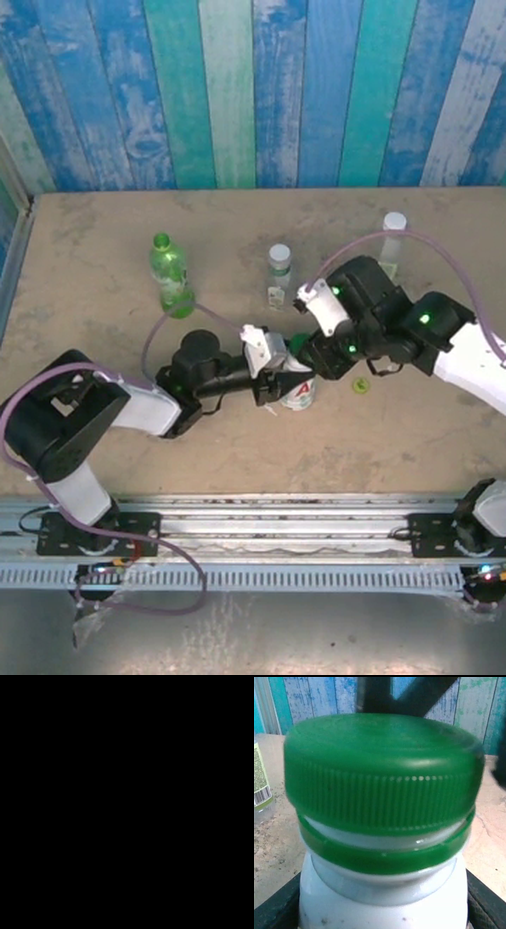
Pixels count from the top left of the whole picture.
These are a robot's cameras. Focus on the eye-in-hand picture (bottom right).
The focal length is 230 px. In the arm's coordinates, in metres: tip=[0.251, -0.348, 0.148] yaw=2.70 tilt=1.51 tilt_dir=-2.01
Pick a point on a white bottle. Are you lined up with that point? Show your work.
White bottle: at (381, 907)
Where the gripper would land if lowered vertically: (383, 874)
Offset right in the image ≈ 0.000 m
Offset up in the image ≈ -0.030 m
Image right, in the arm's axes = (cos(yaw), sin(yaw)) = (cos(2.70), sin(2.70)) = (-0.904, 0.427)
Image up, in the arm's axes = (-sin(yaw), cos(yaw)) = (-0.427, -0.904)
Move = offset right · image right + offset up · image up = 0.000 · (-0.904, 0.427) + (-0.030) · (-0.427, -0.904) = (0.013, 0.027) m
New position = tip + move = (0.251, -0.348) + (0.013, 0.027) = (0.264, -0.321) m
Length of the move = √(0.013² + 0.027²) = 0.030 m
Lined up (within 0.02 m)? 0.030 ≥ 0.02, so no
